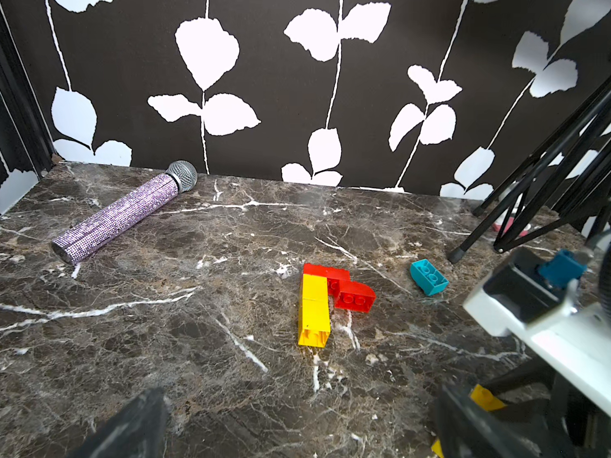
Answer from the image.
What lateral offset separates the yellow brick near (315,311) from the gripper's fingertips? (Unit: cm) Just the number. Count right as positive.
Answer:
2
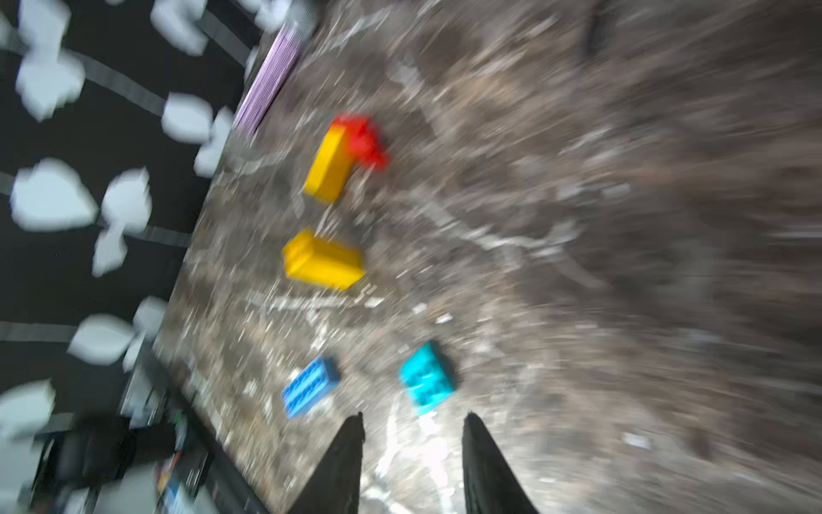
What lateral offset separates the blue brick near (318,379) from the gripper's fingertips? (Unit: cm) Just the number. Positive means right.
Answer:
-10
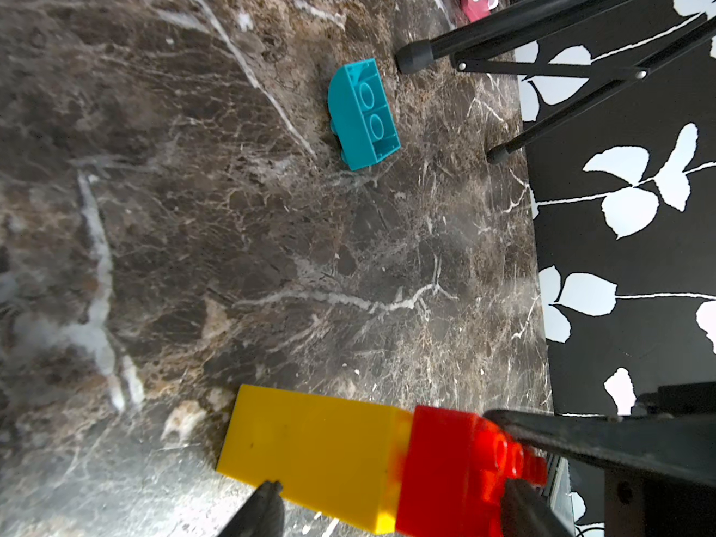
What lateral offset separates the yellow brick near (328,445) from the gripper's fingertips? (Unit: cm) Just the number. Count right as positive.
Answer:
-2
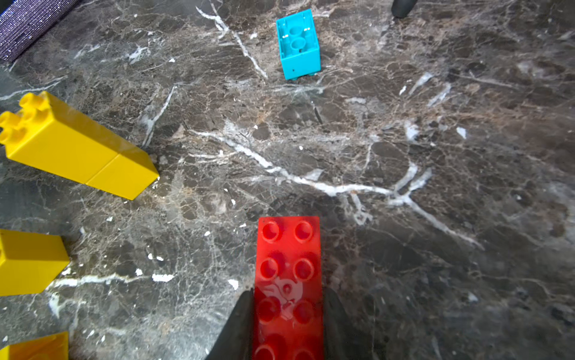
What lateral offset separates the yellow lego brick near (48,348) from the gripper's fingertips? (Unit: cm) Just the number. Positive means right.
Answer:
-17
